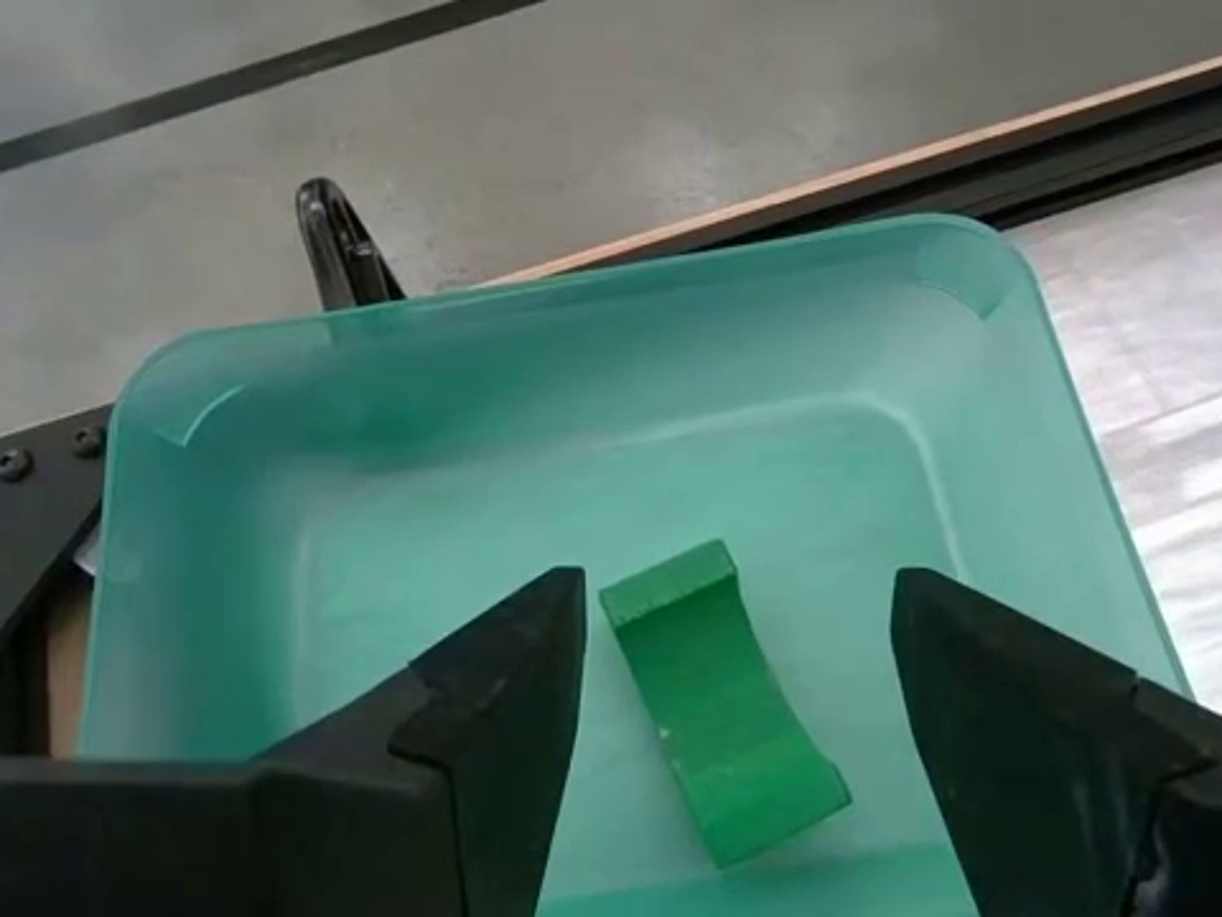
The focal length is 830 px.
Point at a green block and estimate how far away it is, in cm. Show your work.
Location: (765, 788)
Edge pixels: (653, 568), (787, 837)
Apparent size = sqrt((787 - 653)^2 + (837 - 568)^2) = 301 px
Physical size ≈ 6.2 cm
Distance = focal length * physical size / apparent size = 830 * 6.2 / 301 = 17.1 cm
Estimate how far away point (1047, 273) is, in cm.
23.6
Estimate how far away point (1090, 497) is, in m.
0.15
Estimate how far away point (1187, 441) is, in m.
0.21
